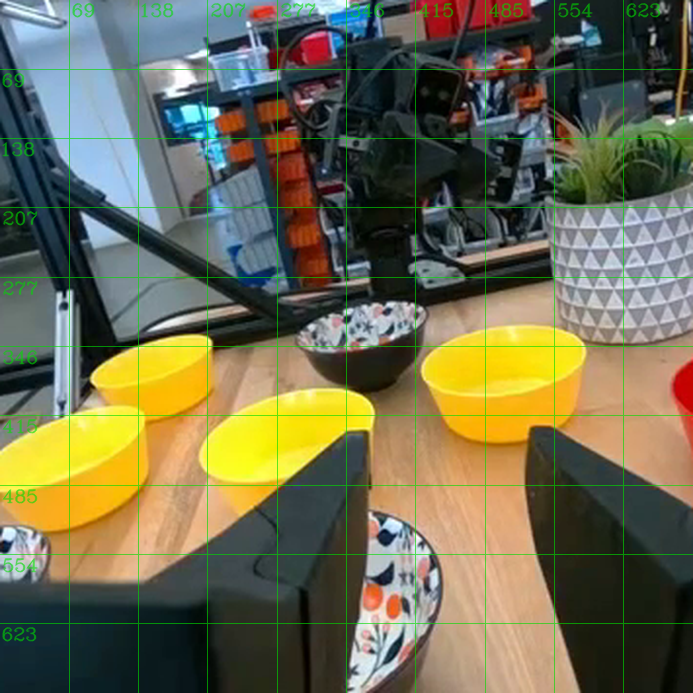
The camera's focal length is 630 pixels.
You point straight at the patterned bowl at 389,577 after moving 1 cm left and 15 cm down.
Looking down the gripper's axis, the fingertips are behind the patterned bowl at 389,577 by 15 cm.
